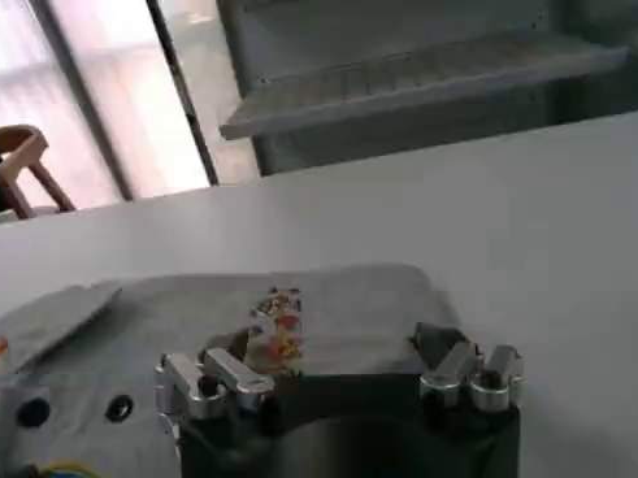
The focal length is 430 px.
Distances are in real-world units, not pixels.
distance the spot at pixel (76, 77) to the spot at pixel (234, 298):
171.0 cm
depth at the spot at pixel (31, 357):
24.0 cm
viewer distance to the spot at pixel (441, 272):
28.9 cm
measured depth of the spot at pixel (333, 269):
29.8 cm
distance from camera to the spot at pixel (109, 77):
161.4 cm
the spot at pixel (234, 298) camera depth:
28.4 cm
